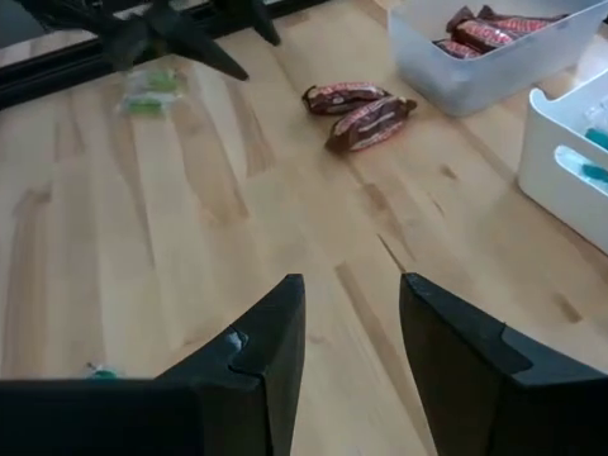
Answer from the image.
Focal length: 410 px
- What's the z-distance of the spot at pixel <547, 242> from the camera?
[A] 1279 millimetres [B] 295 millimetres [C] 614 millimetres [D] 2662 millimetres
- B
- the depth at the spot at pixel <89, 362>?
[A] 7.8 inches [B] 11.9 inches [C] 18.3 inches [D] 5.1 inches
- B
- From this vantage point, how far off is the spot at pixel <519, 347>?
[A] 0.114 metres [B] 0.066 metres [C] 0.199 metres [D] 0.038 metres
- B
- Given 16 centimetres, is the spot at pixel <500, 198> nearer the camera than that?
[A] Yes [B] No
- B
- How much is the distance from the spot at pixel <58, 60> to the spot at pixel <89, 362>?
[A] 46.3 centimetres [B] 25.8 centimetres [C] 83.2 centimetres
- A
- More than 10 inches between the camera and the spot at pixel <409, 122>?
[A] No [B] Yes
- B
